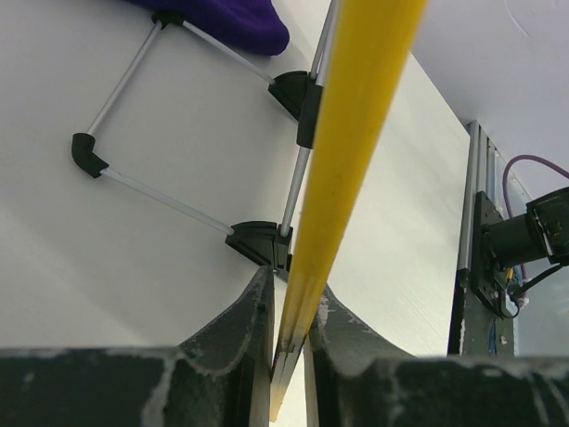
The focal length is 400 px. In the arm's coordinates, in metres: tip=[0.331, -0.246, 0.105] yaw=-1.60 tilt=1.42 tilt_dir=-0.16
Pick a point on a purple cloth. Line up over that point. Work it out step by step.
Purple cloth: pixel (241, 22)
Where the gripper would land: (174, 326)
Gap right in the picture ≈ 0.017 m
Gap up in the picture ≈ 0.250 m
Picture right, in the arm's axes = (cos(yaw), sin(yaw)) = (cos(-1.60), sin(-1.60)) = (-0.029, -1.000)
Picture up, in the arm's axes = (-sin(yaw), cos(yaw)) = (1.000, -0.029)
Move = gap right · picture right + gap up · picture up = 0.017 · (-0.029, -1.000) + 0.250 · (1.000, -0.029) = (0.250, -0.024) m
Goal = tip + move = (0.331, -0.246) + (0.250, -0.024) = (0.581, -0.270) m
Distance to move = √(0.250² + (-0.024)²) = 0.251 m
Lined up before the move (within 0.02 m)? 0.251 ≥ 0.02, so no
